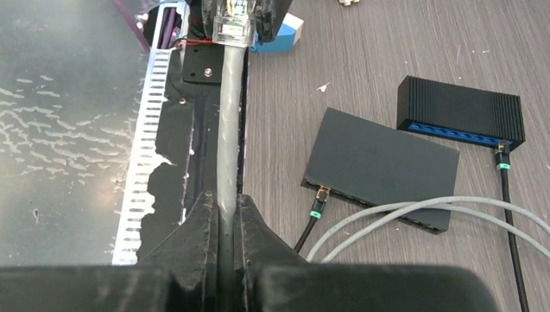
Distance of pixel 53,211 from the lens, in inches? 15.2 inches
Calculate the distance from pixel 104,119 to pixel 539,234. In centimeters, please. 51.5 centimeters
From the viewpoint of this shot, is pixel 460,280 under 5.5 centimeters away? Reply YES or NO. YES
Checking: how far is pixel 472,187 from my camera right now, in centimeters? 45.7 centimeters
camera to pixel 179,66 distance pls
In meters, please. 0.483 meters
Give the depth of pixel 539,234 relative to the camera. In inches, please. 17.3 inches
